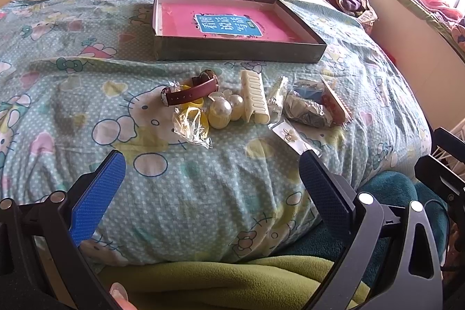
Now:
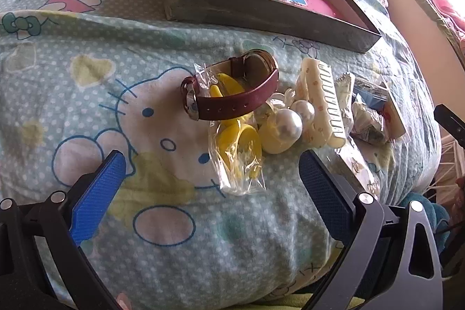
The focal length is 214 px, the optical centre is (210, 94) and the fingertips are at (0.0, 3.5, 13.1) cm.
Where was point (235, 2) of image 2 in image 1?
[197, 45]
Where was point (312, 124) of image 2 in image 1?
[244, 108]
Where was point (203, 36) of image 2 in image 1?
[175, 67]
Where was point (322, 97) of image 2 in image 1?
[248, 91]
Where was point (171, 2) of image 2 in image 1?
[156, 49]
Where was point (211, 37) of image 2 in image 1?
[180, 67]
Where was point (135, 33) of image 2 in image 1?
[137, 68]
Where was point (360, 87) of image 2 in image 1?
[299, 86]
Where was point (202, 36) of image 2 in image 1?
[175, 67]
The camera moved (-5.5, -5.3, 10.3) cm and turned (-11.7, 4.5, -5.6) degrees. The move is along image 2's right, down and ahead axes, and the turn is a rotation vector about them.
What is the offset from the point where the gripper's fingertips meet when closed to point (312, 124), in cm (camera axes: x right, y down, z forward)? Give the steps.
Same point in image 1: (244, 108)
Lens distortion: too large to triangulate
Depth ~ 13.9 cm
Right of the camera ~ 7.2 cm
Down from the camera ~ 2.1 cm
From the fingertips = (right, down, depth) - fingertips = (7.2, 2.1, 13.9) - (0.0, 3.5, 13.1) = (7.2, -1.4, 0.8) cm
Would the fingertips close on that exact spot? no
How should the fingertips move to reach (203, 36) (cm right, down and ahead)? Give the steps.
Same point in image 1: (175, 67)
Lens distortion: small
Without the rotation = (175, 67) rotated by (11.7, -4.5, 5.6) degrees = (160, 16)
Parallax in x = 160 - 203 = -43 px
Pixels from centre = 160 - 210 = -50 px
Depth = (focal length * move right - pixels from centre * move ahead) / parallax = (214 * (-5.5) - (-50) * 10.3) / (-43) = (-1177 - (-515)) / (-43) = -662 / (-43) = 15.4 cm
Right of the camera = (x - centre x) * depth / focal length = (203 - 210) * 15.4 / 214 = -0.5 cm
Down from the camera = (y - centre y) * depth / focal length = (36 - 94) * 15.4 / 214 = -4.2 cm
From the fingertips = (right, down, depth) - fingertips = (-0.5, -4.2, 15.4) - (0.0, 3.5, 13.1) = (-0.5, -7.7, 2.3) cm
Would the fingertips close on that exact spot? no
